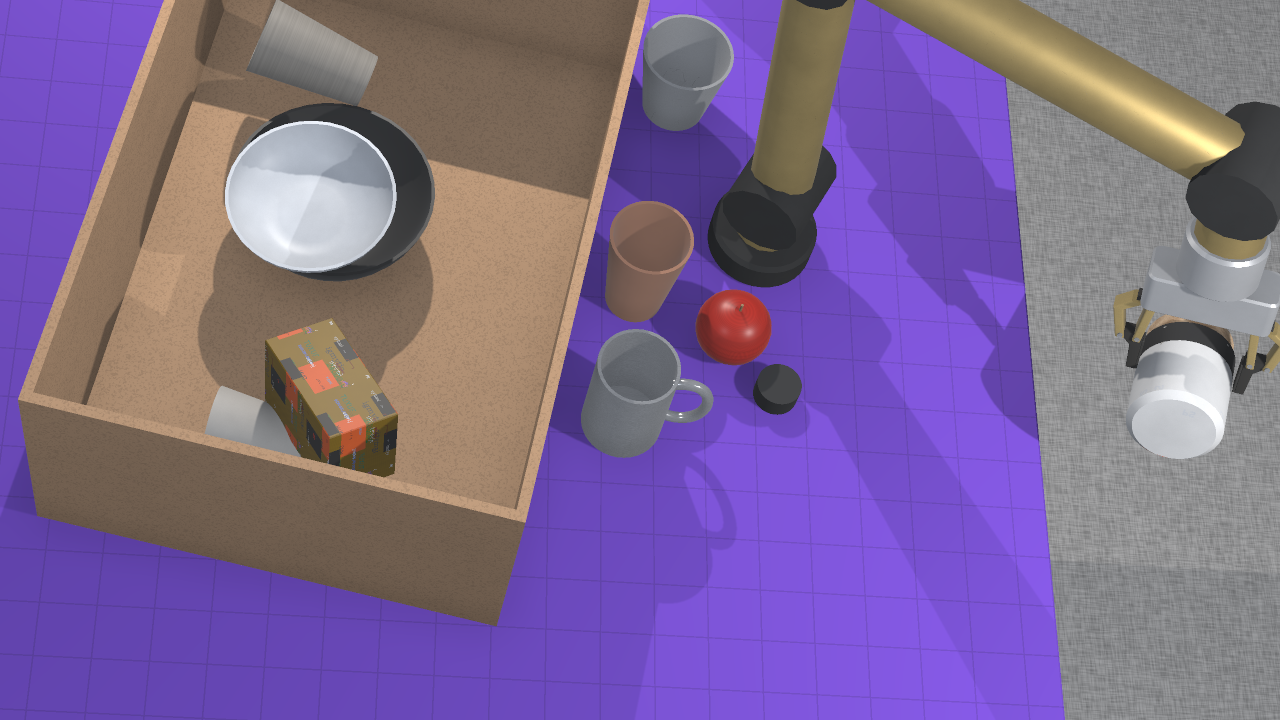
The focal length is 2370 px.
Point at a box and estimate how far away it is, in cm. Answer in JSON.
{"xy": [330, 400], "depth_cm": 194.0}
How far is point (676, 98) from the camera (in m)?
2.228
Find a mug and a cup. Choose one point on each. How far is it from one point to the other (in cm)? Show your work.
Mug: at (636, 378), depth ≈ 213.4 cm
Cup: at (649, 249), depth ≈ 217.5 cm
Offset in the image plane ≈ 11.9 cm
Depth offset = 217.5 − 213.4 = 4.1 cm
Total distance = √(offset in the image plane² + depth offset²) = √(11.9² + 4.1²) = 12.6 cm
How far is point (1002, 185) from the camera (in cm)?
232.3
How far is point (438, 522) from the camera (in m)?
1.866
